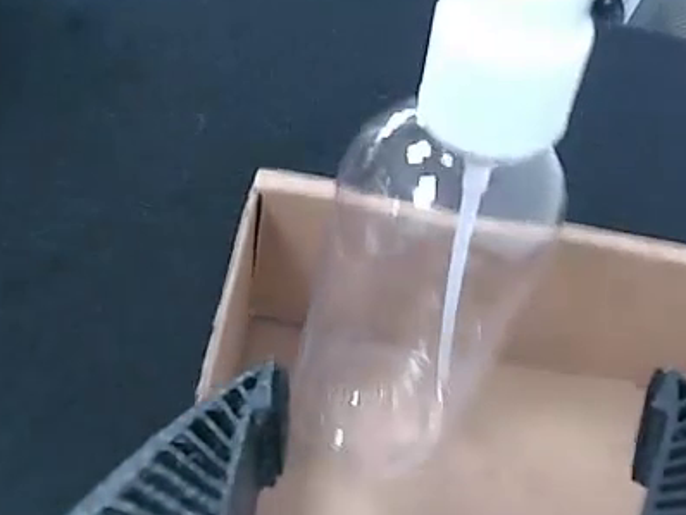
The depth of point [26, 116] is 29.1 cm.
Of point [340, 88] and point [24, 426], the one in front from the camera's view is point [24, 426].
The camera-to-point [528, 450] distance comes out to 23.2 cm.
